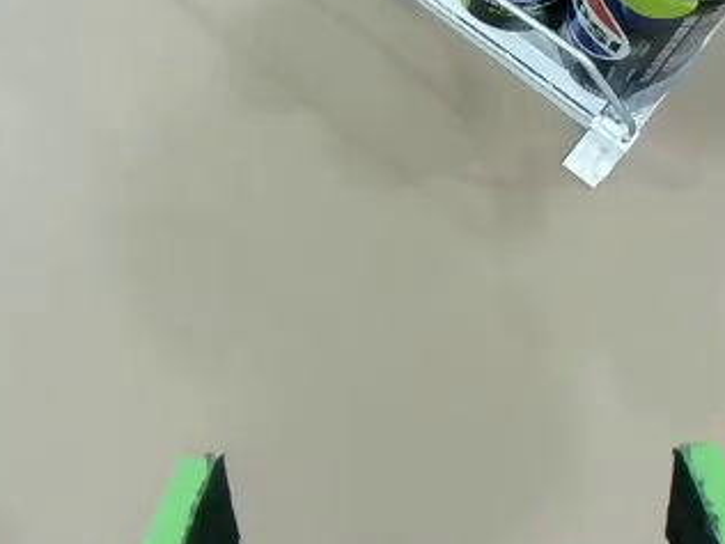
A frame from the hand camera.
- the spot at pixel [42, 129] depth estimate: 36.5 centimetres
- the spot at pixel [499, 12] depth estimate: 31.7 centimetres
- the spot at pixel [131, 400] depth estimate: 35.1 centimetres
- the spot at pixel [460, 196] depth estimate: 34.2 centimetres
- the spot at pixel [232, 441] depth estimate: 34.5 centimetres
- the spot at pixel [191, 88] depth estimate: 35.8 centimetres
